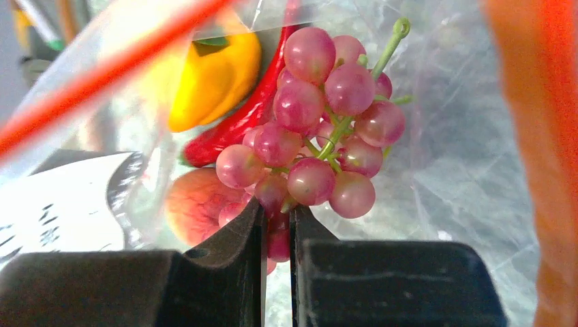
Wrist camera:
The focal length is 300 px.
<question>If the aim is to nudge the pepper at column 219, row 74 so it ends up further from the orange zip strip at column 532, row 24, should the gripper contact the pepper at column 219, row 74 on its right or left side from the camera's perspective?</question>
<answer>right</answer>
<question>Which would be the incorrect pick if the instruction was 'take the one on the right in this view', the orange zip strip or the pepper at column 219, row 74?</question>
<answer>the pepper</answer>
